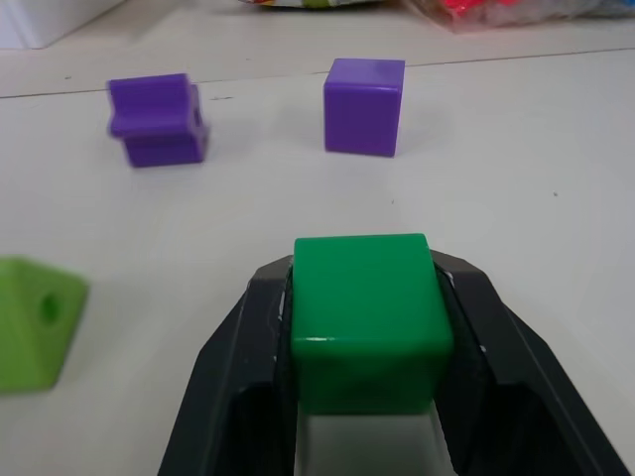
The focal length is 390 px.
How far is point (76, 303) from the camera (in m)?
0.108
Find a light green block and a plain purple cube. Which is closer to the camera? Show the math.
Light green block: pixel (43, 297), depth ≈ 9.3 cm
Plain purple cube: pixel (362, 88), depth ≈ 14.8 cm
Compare the depths: 9.3 < 14.8
Closer to the camera: light green block
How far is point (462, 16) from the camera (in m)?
0.276
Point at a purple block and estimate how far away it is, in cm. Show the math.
Pixel: (157, 121)
Edges: (154, 77), (162, 165)
Span in the image = √((162 − 154)² + (165 − 77)²) = 88 px
Physical span ≈ 3.5 cm
Depth = focal length × physical span ÷ span in the image = 390 × 3.5 ÷ 88 = 15.5 cm
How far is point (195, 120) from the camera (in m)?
0.167
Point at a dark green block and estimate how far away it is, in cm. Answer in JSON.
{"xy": [371, 334], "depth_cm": 6.8}
